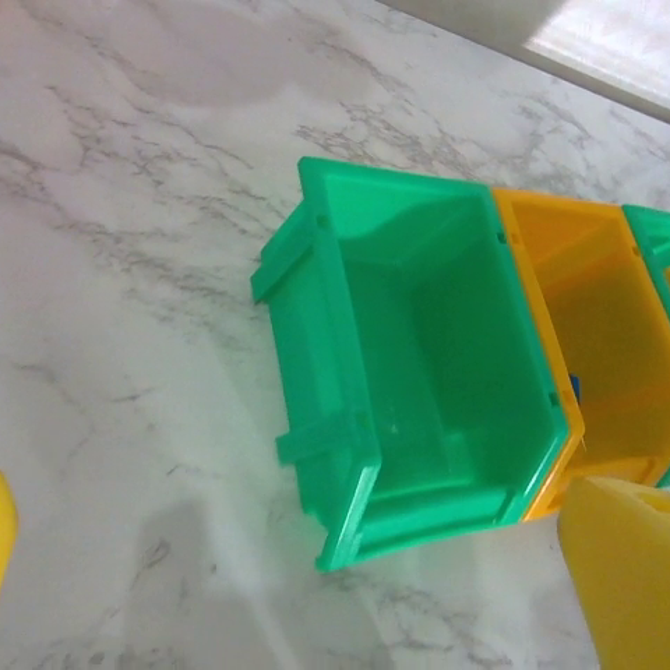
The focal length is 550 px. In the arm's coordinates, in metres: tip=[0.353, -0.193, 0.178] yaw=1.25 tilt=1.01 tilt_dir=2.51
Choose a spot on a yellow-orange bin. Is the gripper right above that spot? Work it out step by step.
Yellow-orange bin: pixel (600, 320)
Spot straight below the gripper: (117, 542)
Gap right in the image ≈ 0.286 m
Gap up in the image ≈ 0.145 m
Image right, in the arm's axes = (cos(yaw), sin(yaw)) = (cos(1.25), sin(1.25)) = (0.315, 0.949)
Image up, in the arm's axes = (-sin(yaw), cos(yaw)) = (-0.949, 0.315)
Move = gap right × image right + gap up × image up = 0.286 × (0.315, 0.949) + 0.145 × (-0.949, 0.315) = (-0.048, 0.317) m
Target = tip + move = (0.353, -0.193) + (-0.048, 0.317) = (0.305, 0.124) m
Length of the move = √((-0.048)² + 0.317²) = 0.321 m
Lined up (within 0.02 m)? 0.321 ≥ 0.02, so no
